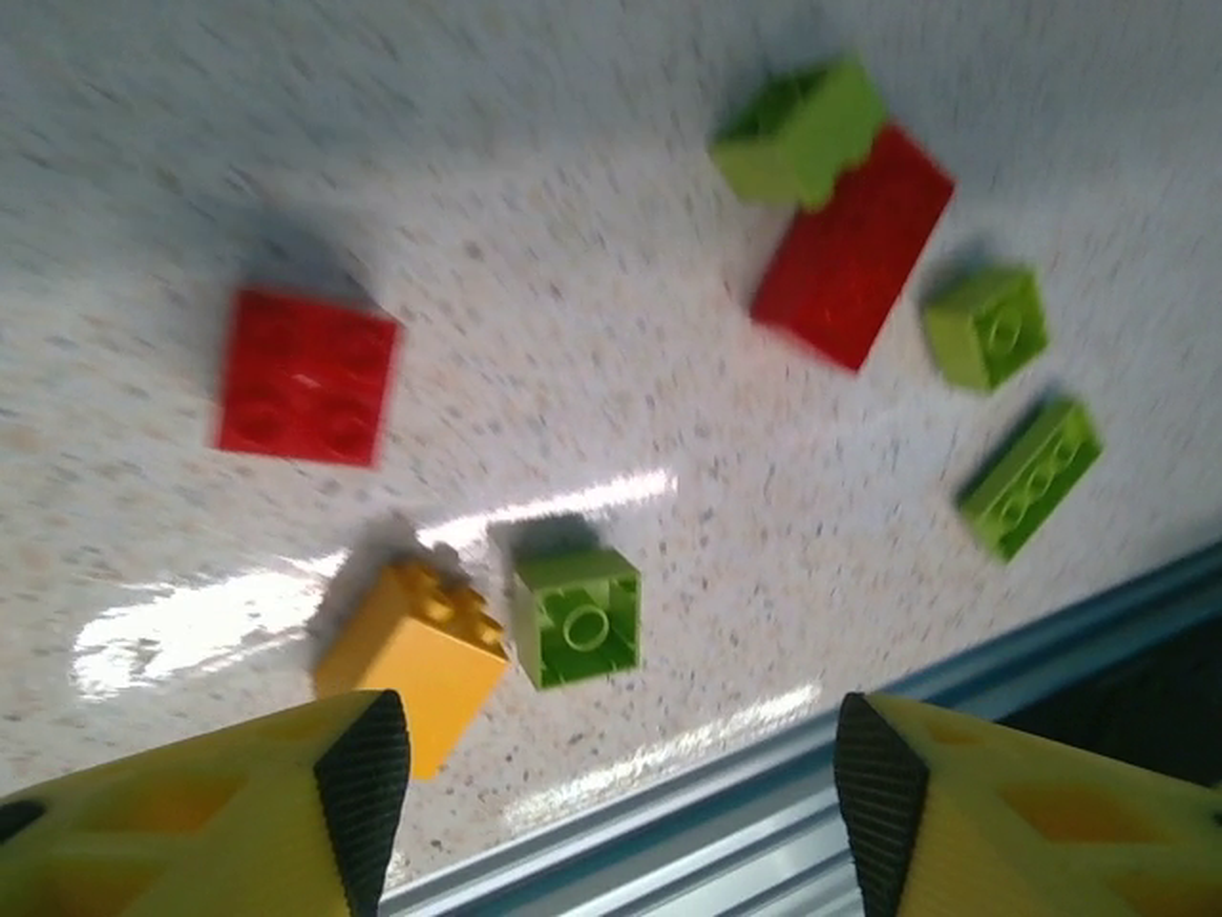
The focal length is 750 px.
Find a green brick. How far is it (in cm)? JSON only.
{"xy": [812, 123], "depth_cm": 18.2}
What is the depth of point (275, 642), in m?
0.196
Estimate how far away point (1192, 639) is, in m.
0.384
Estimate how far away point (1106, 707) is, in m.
0.363
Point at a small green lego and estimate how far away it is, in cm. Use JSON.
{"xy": [1054, 447], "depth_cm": 28.4}
